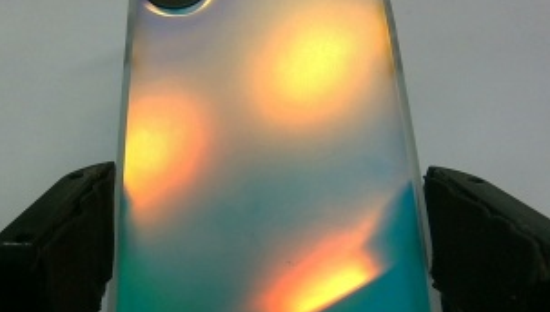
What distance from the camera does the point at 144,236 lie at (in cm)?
7.9

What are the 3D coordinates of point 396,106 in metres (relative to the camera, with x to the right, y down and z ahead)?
(0.028, -0.011, 0.095)

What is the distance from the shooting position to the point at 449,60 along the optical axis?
0.198m

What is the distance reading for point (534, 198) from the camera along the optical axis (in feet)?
0.564

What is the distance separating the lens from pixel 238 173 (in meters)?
0.085

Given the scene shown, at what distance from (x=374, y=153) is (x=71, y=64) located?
0.169 m

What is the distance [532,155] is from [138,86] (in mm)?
168

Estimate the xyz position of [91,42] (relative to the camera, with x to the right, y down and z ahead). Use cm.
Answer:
(-9.6, -5.9, 19.9)

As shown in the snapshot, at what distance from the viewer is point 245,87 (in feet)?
0.298

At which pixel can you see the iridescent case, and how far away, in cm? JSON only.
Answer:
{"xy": [265, 193], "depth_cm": 8.4}

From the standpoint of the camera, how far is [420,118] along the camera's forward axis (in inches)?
7.29

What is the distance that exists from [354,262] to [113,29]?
0.590 feet

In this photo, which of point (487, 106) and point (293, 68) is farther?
point (487, 106)

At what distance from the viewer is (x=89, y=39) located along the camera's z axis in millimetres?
199

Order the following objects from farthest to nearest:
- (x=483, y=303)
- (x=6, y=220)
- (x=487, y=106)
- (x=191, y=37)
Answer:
(x=487, y=106) → (x=6, y=220) → (x=191, y=37) → (x=483, y=303)

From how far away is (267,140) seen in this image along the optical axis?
3.44 inches

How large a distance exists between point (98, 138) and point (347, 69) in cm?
12.9
